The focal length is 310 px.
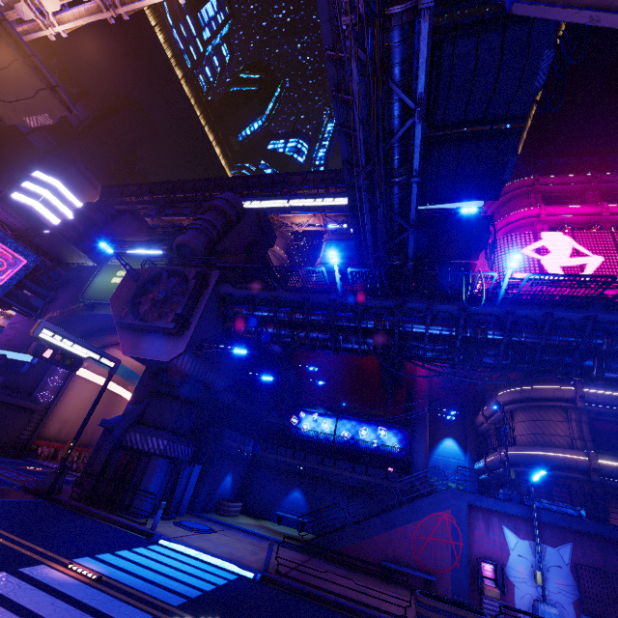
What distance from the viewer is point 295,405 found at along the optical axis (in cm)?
3497

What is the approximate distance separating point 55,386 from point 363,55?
119 feet

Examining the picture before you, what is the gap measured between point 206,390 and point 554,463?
23.8 m

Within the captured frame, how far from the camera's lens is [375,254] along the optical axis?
1565 cm

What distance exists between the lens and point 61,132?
229 ft

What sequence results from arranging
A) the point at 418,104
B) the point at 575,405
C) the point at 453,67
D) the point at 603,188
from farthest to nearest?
the point at 603,188 > the point at 575,405 > the point at 453,67 > the point at 418,104

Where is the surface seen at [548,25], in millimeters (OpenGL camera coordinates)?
(8548, 10096, -11008)

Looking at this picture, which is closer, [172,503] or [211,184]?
[172,503]

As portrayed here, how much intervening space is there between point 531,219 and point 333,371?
26.0 meters

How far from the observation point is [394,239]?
14539mm

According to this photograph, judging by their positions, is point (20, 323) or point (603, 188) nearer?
point (20, 323)

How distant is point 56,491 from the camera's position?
51.0ft

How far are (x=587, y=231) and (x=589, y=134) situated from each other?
45319 millimetres

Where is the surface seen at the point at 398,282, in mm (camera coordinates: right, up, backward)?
(4336, 1289, -15000)

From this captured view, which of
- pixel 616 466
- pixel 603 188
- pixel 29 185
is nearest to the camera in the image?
pixel 616 466

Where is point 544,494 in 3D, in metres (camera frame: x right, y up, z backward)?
(16.51, -13.06, -21.70)

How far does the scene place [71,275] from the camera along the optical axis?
29672 mm

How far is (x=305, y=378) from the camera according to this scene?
119ft

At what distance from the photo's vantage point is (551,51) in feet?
37.9

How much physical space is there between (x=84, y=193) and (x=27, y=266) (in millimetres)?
36022

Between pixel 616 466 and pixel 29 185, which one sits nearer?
pixel 616 466

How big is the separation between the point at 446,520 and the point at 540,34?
21606mm

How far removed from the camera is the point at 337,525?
22.3 meters
